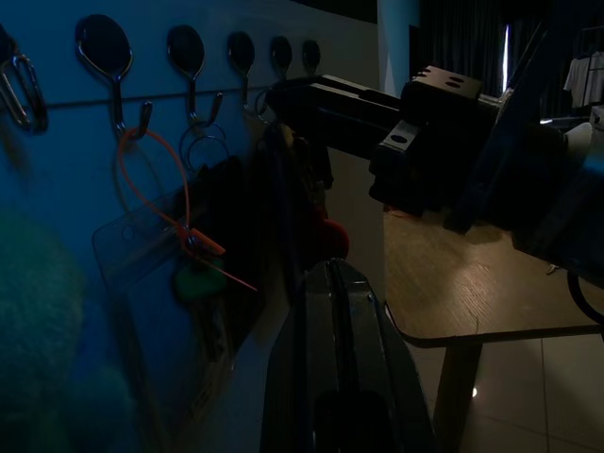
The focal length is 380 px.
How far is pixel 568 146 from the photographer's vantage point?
146mm

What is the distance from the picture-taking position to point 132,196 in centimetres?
12.6

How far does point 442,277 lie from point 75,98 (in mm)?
518

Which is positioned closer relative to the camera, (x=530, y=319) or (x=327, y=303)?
(x=327, y=303)

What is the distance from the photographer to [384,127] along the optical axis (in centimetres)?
16.7

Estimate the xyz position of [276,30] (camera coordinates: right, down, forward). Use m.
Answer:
(-0.013, -0.103, 0.196)

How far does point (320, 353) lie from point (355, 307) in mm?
15

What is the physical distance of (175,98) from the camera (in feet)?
0.46

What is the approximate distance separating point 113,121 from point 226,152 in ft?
0.19

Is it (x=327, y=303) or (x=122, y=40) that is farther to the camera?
(x=122, y=40)

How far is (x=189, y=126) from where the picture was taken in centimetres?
14.8

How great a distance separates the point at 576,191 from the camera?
0.447ft

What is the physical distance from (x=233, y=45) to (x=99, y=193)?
0.09 meters

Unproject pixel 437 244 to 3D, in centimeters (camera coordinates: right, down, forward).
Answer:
(23.1, 2.8, 64.0)

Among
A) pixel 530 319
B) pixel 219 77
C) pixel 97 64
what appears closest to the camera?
pixel 97 64

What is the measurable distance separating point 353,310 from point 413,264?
52.0 centimetres

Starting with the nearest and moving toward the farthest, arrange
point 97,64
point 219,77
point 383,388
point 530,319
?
1. point 383,388
2. point 97,64
3. point 219,77
4. point 530,319

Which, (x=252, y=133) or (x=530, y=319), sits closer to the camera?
(x=252, y=133)

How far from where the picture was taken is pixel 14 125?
92 millimetres

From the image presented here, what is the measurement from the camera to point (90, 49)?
0.11 metres

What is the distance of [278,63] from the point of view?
0.20 m

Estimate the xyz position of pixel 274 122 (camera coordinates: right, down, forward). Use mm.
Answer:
(-14, -55, 194)
